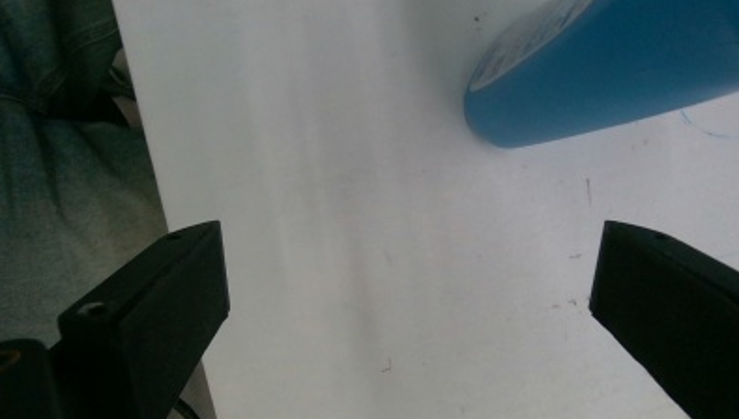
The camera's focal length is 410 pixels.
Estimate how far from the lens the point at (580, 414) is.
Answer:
About 24.8 cm.
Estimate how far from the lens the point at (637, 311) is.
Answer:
About 8.4 cm.
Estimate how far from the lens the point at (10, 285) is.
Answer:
About 27.8 cm.
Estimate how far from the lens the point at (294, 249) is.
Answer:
About 22.5 cm.
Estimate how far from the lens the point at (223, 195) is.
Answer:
About 22.0 cm.
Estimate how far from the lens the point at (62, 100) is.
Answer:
About 37.3 cm.
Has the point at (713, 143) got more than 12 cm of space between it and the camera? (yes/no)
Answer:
Yes.
